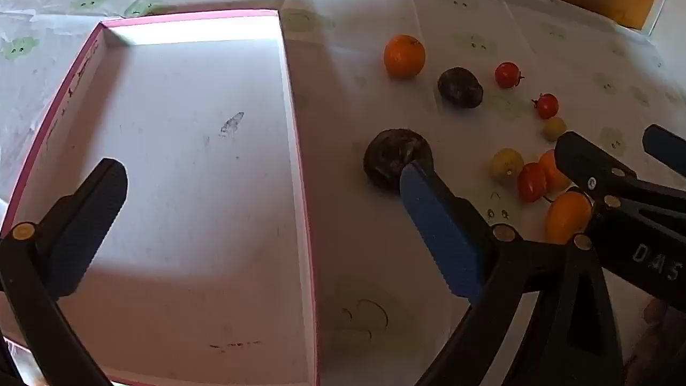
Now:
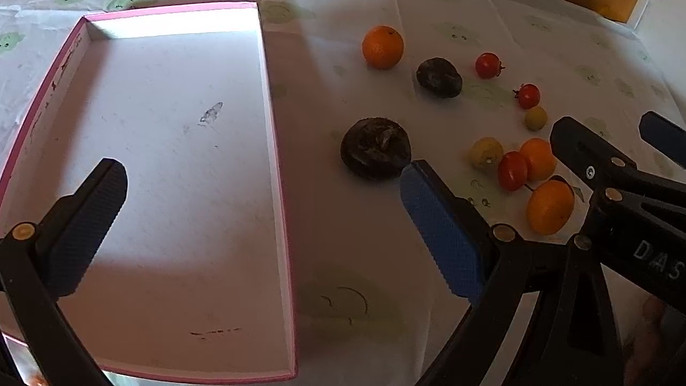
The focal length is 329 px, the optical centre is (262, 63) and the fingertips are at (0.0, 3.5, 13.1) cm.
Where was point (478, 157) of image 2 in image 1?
[498, 169]
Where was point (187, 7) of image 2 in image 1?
[205, 14]
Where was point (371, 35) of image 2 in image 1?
[392, 44]
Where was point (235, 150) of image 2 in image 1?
[257, 162]
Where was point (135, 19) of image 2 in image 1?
[153, 25]
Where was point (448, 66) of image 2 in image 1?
[469, 76]
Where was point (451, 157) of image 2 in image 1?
[472, 170]
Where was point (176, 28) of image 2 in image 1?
[195, 36]
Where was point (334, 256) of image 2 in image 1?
[355, 269]
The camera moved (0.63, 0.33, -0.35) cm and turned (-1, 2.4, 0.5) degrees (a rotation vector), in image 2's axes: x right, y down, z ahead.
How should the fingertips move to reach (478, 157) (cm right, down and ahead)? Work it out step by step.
Same point in image 1: (498, 169)
Lens distortion: too large to triangulate
Estimated depth ~ 20.3 cm
Right of the camera ~ 16.3 cm
Down from the camera ~ 7.1 cm
Offset = (right, down, depth) - fingertips = (16.3, 7.1, 20.3) - (0.0, 3.5, 13.1) = (16.3, 3.6, 7.2) cm
Would closing now pinch that exact spot? no
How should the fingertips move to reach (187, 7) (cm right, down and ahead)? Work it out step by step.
Same point in image 1: (205, 14)
Lens distortion: small
With the camera's turn undone = (205, 14) rotated by (1, -2.4, -0.5) degrees = (190, 8)
Disparity in x = 190 - 187 = 3 px, too small to triangulate
Estimated depth ~ 31.1 cm
Right of the camera ~ -7.4 cm
Down from the camera ~ -5.4 cm
Offset = (right, down, depth) - fingertips = (-7.4, -5.4, 31.1) - (0.0, 3.5, 13.1) = (-7.4, -8.9, 18.0) cm
Would closing now pinch that exact spot? no
